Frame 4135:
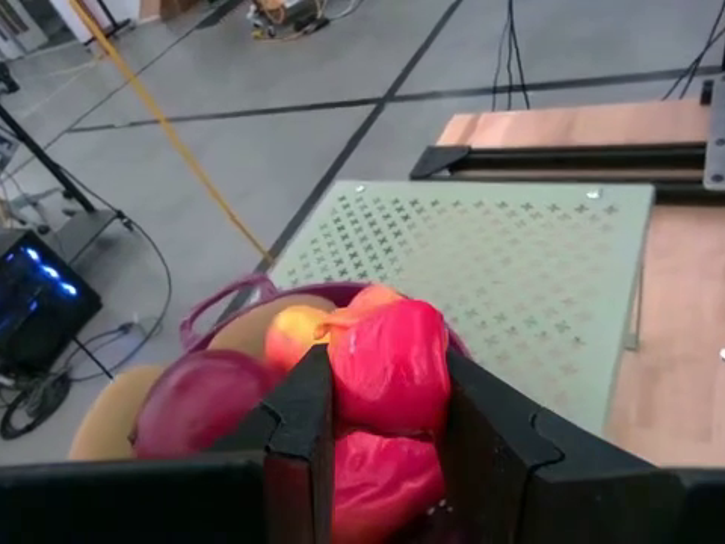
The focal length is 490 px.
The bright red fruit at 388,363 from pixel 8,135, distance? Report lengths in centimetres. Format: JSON {"value_cm": 367.3}
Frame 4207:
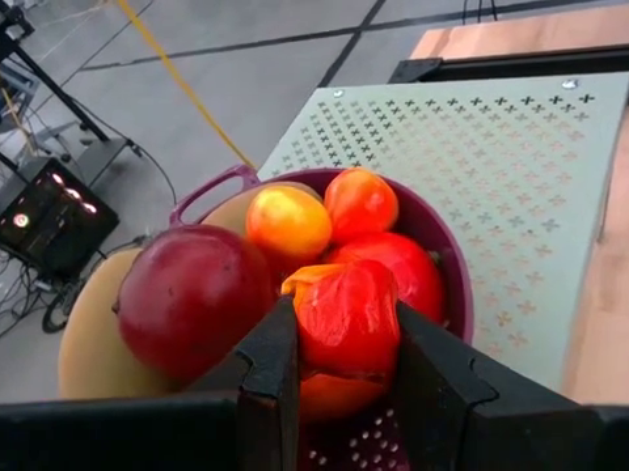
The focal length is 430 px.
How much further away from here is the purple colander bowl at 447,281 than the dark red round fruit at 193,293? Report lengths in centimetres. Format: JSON {"value_cm": 3.8}
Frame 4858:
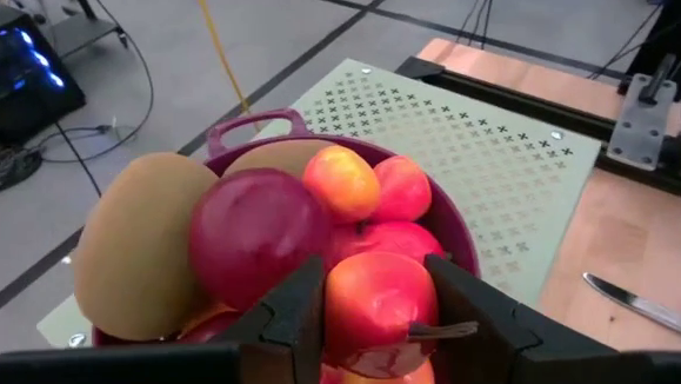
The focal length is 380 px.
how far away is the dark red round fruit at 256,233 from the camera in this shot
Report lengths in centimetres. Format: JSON {"value_cm": 10.8}
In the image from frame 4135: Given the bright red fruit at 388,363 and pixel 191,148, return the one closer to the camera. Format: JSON {"value": "bright red fruit at 388,363"}
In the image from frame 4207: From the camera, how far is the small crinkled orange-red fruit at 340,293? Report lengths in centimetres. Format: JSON {"value_cm": 8.9}
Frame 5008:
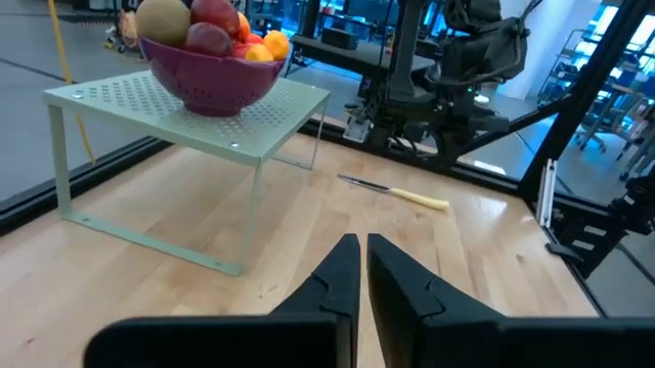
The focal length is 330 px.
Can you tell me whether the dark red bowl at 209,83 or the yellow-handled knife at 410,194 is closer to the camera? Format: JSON {"value": "dark red bowl"}
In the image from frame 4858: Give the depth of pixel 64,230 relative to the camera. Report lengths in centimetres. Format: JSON {"value_cm": 152.7}
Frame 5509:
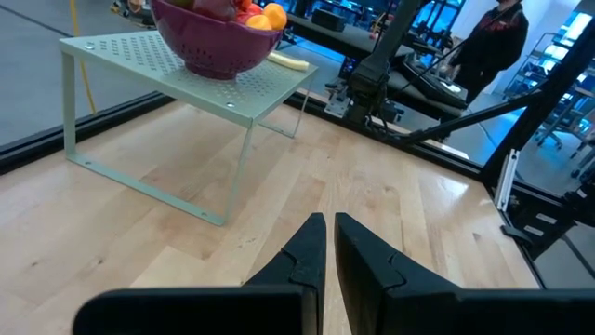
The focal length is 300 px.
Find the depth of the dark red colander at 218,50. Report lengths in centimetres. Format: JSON {"value_cm": 30.8}
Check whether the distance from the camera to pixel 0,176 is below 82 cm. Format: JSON {"value": true}
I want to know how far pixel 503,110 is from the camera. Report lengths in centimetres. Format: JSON {"value_cm": 67.5}
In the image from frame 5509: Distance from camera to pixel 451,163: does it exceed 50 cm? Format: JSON {"value": true}
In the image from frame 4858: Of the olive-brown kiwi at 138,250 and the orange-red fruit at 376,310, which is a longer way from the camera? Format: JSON {"value": "olive-brown kiwi"}
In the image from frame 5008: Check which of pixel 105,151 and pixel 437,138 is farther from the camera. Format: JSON {"value": "pixel 105,151"}
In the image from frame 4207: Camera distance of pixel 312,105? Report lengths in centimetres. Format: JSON {"value_cm": 36.8}
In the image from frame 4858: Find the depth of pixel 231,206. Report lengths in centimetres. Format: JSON {"value_cm": 11.2}
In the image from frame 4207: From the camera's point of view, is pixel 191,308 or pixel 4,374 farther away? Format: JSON {"value": "pixel 4,374"}
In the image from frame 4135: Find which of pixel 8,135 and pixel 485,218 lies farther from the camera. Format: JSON {"value": "pixel 8,135"}
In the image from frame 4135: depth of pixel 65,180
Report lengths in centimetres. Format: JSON {"value_cm": 265.4}
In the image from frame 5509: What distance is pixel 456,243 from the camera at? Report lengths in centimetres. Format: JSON {"value_cm": 50.0}
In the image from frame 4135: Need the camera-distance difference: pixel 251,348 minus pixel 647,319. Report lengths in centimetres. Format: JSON {"value_cm": -20.5}
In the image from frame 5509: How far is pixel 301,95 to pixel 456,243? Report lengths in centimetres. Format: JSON {"value_cm": 51.9}
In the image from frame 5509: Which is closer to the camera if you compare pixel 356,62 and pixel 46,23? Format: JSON {"value": "pixel 356,62"}
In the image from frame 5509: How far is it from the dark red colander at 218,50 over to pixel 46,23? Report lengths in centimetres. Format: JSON {"value_cm": 382.9}
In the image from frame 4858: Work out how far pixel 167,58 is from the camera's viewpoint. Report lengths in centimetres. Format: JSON {"value_cm": 234.4}
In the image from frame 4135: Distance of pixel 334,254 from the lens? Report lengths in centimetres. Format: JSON {"value_cm": 35.0}
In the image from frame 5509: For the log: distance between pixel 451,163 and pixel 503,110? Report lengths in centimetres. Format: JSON {"value_cm": 16.3}
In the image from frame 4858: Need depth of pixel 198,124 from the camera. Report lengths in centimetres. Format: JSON {"value_cm": 191.8}
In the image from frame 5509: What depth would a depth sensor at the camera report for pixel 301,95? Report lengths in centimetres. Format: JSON {"value_cm": 81.3}
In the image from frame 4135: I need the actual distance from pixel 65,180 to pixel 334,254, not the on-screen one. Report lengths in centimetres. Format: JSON {"value_cm": 287.5}
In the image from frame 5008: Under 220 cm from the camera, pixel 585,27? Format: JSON {"value": false}
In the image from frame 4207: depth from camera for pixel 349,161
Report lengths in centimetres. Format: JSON {"value_cm": 30.5}
